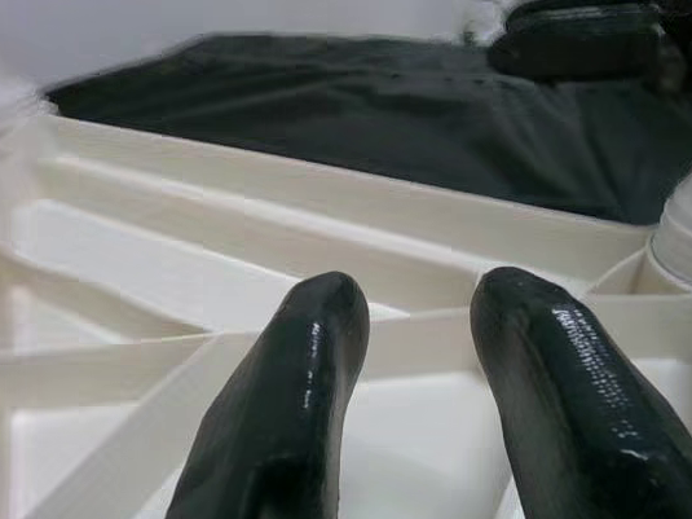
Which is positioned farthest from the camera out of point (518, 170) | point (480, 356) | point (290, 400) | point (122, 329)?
point (518, 170)

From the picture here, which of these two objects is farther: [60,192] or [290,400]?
[60,192]

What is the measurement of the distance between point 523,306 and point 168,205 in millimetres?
252

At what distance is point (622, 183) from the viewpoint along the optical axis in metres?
0.284

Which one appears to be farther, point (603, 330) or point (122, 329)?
point (122, 329)

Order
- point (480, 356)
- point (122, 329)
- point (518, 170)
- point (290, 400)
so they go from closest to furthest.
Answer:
point (290, 400)
point (480, 356)
point (122, 329)
point (518, 170)

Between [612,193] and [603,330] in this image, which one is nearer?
[603,330]

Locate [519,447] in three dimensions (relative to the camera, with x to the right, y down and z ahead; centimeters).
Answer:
(2.5, 2.7, 7.3)

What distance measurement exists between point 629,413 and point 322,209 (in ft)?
0.725

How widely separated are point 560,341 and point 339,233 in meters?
0.188

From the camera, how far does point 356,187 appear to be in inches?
10.07

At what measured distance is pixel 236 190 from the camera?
0.291 meters

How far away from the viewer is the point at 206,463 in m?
0.062

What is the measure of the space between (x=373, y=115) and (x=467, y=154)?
0.100 meters

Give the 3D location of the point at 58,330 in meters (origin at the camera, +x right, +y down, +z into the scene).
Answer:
(-0.128, 0.032, 0.241)

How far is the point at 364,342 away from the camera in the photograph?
9.6 centimetres

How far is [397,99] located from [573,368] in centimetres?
39.5

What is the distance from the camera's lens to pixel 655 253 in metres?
0.197

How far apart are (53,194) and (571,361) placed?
347mm

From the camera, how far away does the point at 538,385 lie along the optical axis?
0.216 feet

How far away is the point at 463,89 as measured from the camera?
0.423 metres

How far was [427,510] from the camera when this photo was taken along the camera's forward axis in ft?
0.479

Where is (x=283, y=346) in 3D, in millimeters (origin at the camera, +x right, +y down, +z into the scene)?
(-8, 11, 70)
